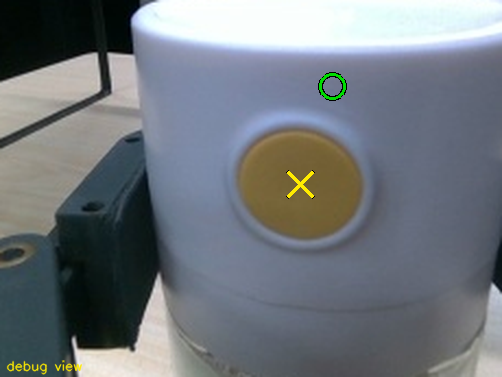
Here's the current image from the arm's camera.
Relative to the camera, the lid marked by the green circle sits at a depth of 0.054 m.
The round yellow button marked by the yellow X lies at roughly 0.059 m from the camera.
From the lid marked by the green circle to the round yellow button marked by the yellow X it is 0.013 m.
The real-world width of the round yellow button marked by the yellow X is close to 0.015 m.
